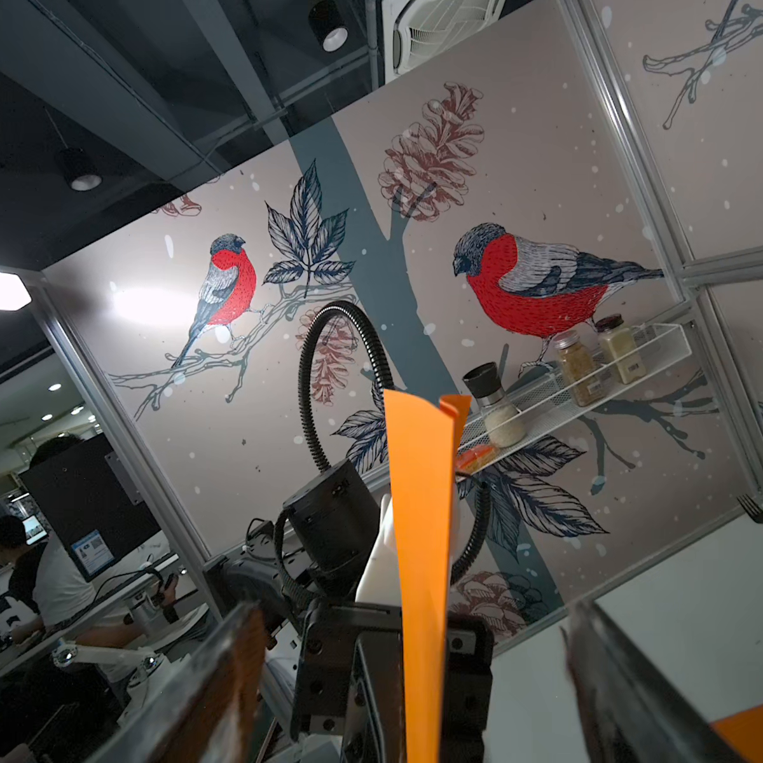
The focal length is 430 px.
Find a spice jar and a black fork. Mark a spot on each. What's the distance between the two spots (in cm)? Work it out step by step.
Spice jar: at (577, 361), depth ≈ 71.2 cm
Black fork: at (750, 507), depth ≈ 78.2 cm
Offset in the image plane ≈ 42.3 cm
Depth offset = 78.2 - 71.2 = 7.0 cm
Distance = √(offset in the image plane² + depth offset²) = √(42.3² + 7.0²) = 42.9 cm
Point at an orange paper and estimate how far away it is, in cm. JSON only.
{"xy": [416, 510], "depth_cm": 14.7}
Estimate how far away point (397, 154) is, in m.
0.766
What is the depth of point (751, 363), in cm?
78.3
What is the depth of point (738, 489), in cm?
86.8
